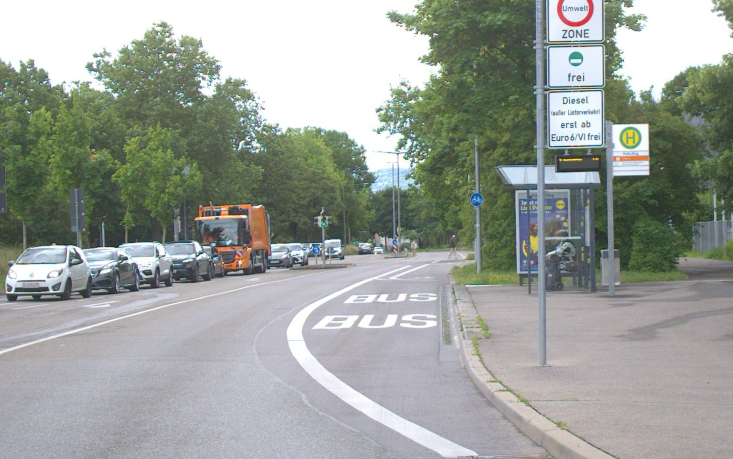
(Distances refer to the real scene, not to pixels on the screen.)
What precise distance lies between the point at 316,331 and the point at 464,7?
1794cm

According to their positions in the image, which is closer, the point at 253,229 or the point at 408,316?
the point at 408,316

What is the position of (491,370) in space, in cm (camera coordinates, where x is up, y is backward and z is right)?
(-145, -1655, 129)

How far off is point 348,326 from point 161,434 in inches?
534

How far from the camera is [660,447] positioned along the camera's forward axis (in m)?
10.3

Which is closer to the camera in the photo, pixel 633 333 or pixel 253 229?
pixel 633 333

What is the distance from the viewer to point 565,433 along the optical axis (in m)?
11.1

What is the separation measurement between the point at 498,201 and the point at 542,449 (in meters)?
38.6

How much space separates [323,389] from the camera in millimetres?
15624

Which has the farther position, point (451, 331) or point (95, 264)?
point (95, 264)

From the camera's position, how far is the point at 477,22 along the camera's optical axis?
4171 cm

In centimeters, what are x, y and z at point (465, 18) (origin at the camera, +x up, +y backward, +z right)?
(528, -4030, 250)

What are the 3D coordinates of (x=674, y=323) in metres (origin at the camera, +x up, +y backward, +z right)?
(-1.34, -22.92, 4.43)

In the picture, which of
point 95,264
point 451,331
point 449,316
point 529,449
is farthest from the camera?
point 95,264

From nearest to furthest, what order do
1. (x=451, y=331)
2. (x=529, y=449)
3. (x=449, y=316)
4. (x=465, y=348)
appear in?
(x=529, y=449) < (x=465, y=348) < (x=451, y=331) < (x=449, y=316)

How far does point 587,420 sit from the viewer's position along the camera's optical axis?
38.6 ft

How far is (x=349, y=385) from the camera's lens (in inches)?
633

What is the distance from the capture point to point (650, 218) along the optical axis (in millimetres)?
45986

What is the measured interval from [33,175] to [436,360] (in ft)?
138

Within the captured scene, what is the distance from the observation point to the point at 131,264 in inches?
1888

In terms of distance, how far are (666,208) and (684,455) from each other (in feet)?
126

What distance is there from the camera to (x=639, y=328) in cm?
2237

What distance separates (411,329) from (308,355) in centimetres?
494
